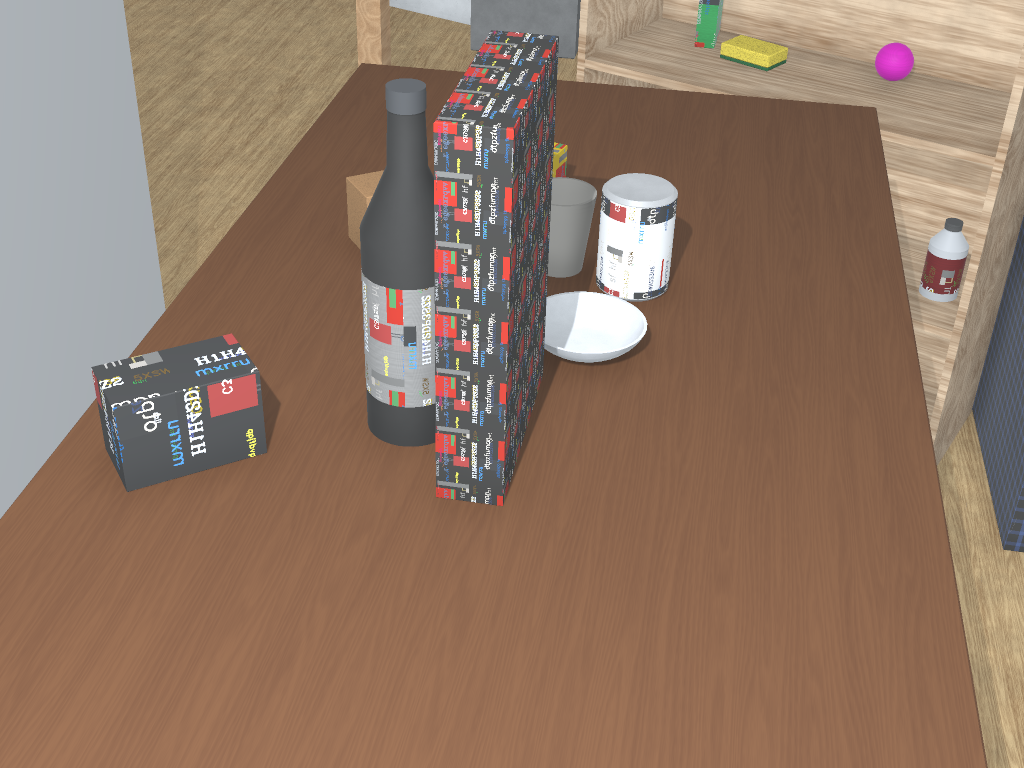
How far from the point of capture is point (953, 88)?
231.3 cm

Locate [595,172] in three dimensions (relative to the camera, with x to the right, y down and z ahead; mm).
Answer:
(101, -255, 1573)

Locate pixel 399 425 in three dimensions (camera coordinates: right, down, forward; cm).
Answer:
(-9.3, 3.4, 108.4)

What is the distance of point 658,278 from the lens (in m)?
1.301

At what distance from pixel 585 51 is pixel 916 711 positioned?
5.685 ft

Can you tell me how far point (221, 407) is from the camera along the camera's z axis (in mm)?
1037

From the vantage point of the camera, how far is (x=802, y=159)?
1622mm

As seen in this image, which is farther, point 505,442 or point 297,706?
point 505,442

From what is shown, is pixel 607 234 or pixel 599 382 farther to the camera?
pixel 607 234

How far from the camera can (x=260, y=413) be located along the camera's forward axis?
3.473ft

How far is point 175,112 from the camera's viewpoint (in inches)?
151.12

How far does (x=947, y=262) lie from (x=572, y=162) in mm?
968

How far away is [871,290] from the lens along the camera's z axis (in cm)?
134.4

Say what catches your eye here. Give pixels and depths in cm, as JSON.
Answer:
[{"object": "box", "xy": [180, 410], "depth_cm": 101.9}, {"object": "bottle", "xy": [401, 278], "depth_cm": 100.7}]

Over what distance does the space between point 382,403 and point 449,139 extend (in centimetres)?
28.3

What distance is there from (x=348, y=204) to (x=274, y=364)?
261 mm

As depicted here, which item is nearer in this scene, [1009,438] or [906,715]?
[906,715]

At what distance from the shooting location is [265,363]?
1.197 metres
